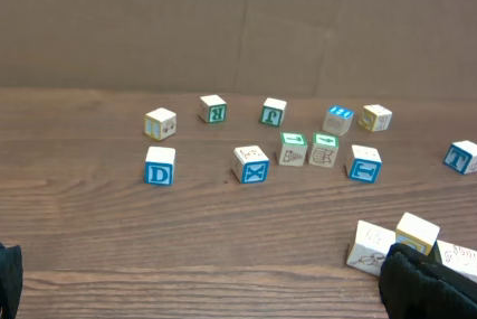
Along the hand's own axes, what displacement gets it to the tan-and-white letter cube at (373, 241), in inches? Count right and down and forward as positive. [+6.1, +5.5, +6.4]
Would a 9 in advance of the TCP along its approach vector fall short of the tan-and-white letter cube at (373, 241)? no
